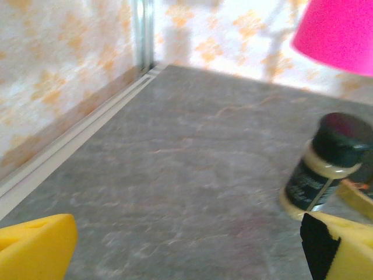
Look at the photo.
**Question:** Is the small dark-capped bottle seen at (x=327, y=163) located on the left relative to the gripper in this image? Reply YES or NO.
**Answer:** NO

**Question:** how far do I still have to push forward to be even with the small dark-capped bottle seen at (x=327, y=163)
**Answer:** I'd say 85 mm.

